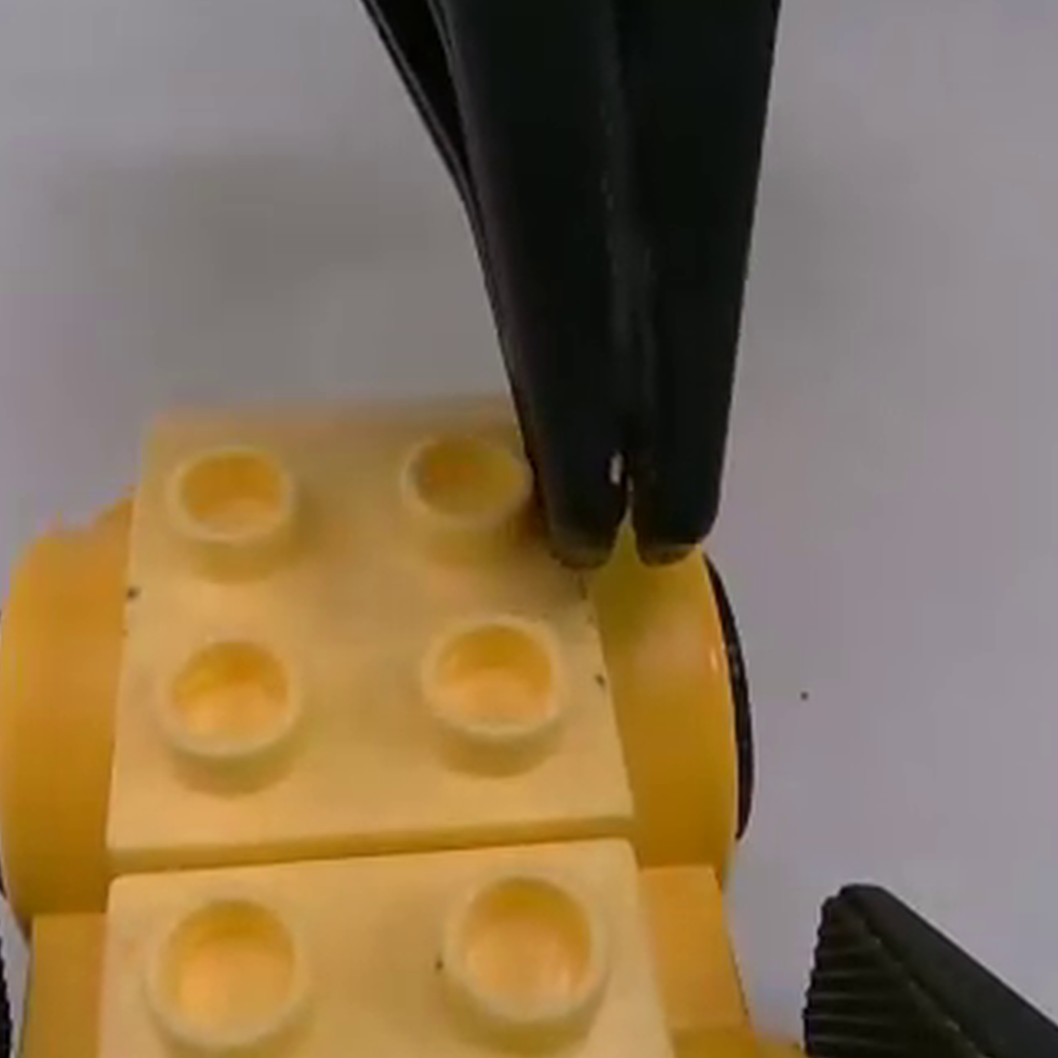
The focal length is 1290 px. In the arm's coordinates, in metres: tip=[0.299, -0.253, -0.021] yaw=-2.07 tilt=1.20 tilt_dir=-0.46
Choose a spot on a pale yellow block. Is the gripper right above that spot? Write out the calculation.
Pale yellow block: at (360, 1053)
Going straight down, the gripper lands at: (413, 970)
Gap right in the picture: about -0.001 m
Gap up in the picture: about -0.013 m
Picture right, in the arm's axes = (cos(yaw), sin(yaw)) = (cos(-2.07), sin(-2.07)) = (-0.479, -0.878)
Picture up, in the arm's axes = (-sin(yaw), cos(yaw)) = (0.878, -0.479)
Move = gap right * picture right + gap up * picture up = -0.001 * (-0.479, -0.878) + (-0.013) * (0.878, -0.479) = (-0.011, 0.007) m
New position = tip + move = (0.299, -0.253) + (-0.011, 0.007) = (0.288, -0.246) m
Distance to move = sqrt((-0.011)^2 + 0.007^2) = 0.013 m
Lined up (within 0.02 m)? 0.013 < 0.02, so yes
